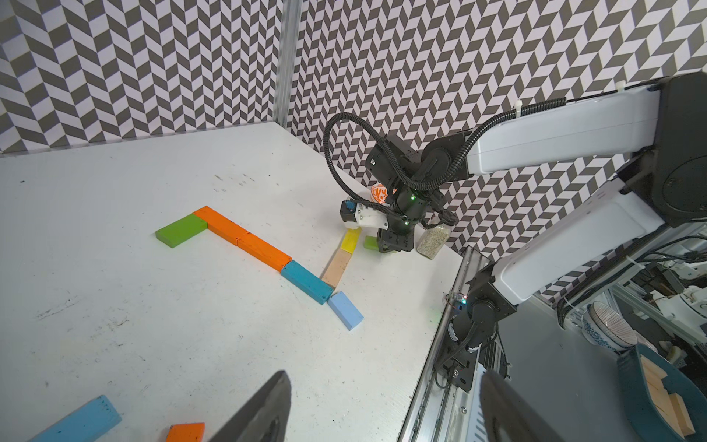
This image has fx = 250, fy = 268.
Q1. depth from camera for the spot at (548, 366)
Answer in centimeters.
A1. 52.0 centimeters

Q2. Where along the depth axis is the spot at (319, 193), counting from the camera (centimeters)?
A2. 62.3 centimeters

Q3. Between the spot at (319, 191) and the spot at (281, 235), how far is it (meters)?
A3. 0.189 meters

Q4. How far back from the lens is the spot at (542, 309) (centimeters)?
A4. 65.0 centimeters

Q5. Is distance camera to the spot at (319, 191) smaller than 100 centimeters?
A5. yes

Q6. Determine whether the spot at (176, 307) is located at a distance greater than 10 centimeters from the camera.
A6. yes

